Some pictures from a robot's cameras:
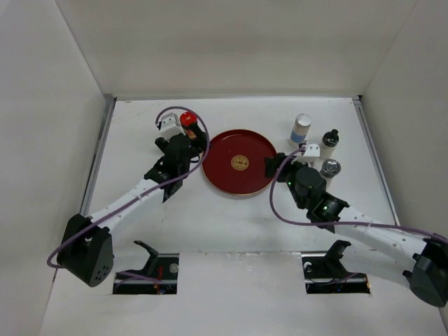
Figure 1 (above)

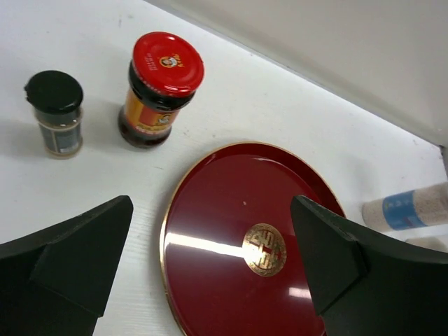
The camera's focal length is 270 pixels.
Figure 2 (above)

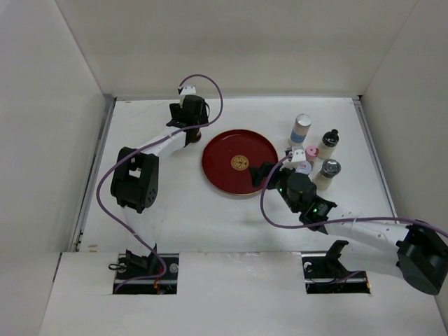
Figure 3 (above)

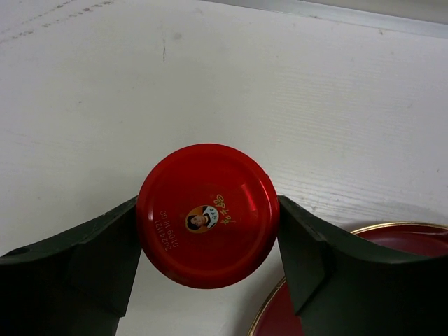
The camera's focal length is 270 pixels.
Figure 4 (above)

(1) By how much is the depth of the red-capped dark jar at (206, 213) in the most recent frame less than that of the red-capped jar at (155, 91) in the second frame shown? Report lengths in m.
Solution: 0.112 metres
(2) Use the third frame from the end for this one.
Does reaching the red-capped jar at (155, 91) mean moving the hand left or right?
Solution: left
